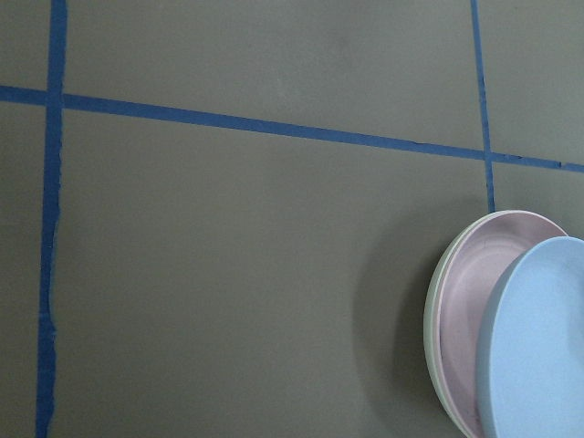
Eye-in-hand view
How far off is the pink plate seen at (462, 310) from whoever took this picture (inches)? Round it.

16 inches

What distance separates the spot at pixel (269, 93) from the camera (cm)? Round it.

34 centimetres

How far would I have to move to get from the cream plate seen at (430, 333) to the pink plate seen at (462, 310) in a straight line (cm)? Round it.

5 centimetres

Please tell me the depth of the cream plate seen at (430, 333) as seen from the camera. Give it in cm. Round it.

36 centimetres

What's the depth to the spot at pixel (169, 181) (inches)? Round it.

12 inches

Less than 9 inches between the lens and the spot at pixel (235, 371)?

no

